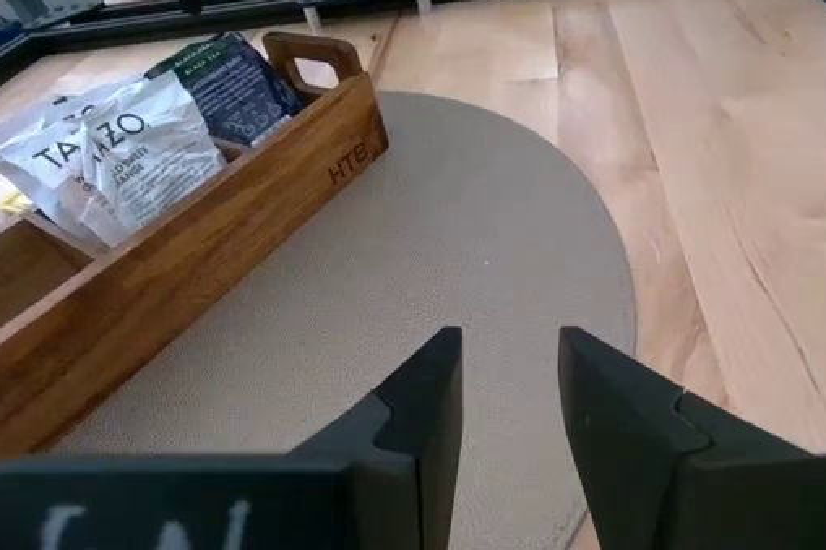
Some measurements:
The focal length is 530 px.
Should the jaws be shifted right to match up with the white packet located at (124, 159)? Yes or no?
no
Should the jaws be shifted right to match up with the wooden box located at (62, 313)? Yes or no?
no
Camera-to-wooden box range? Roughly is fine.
roughly 185 mm
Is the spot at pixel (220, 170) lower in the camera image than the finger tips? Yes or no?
no
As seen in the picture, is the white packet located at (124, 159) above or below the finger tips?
above
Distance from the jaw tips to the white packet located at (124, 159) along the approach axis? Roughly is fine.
roughly 122 mm
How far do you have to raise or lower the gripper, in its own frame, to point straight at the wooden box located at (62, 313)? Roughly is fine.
down by 25 mm
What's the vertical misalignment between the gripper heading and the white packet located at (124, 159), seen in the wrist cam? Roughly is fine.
up by 22 mm
